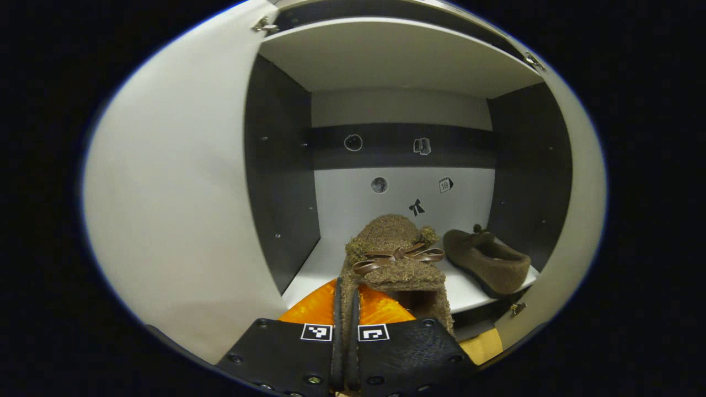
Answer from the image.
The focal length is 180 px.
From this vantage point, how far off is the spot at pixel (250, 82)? 13.8 centimetres
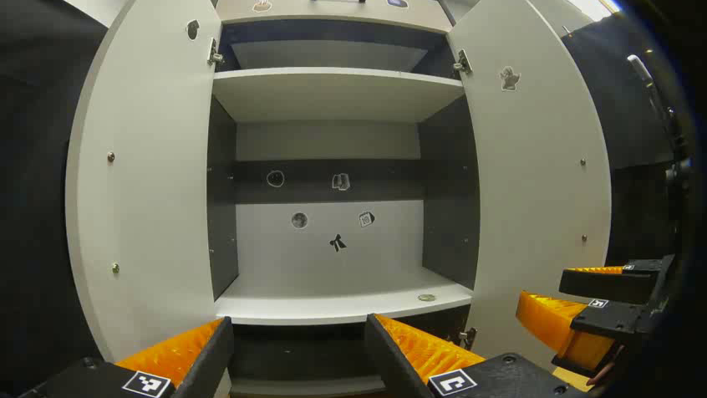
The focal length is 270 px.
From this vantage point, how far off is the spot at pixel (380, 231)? 68.5 centimetres
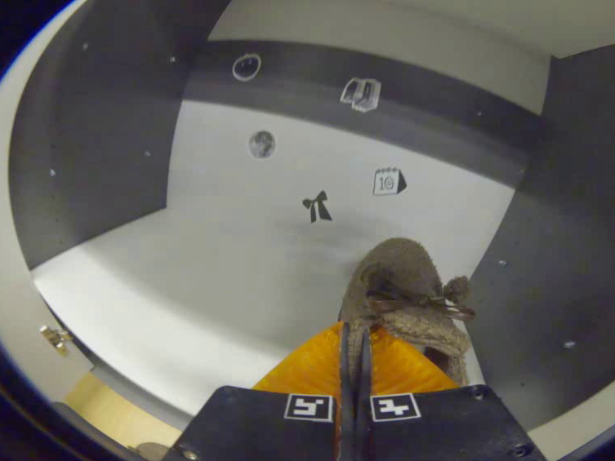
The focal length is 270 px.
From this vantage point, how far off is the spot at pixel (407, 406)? 5.7 centimetres
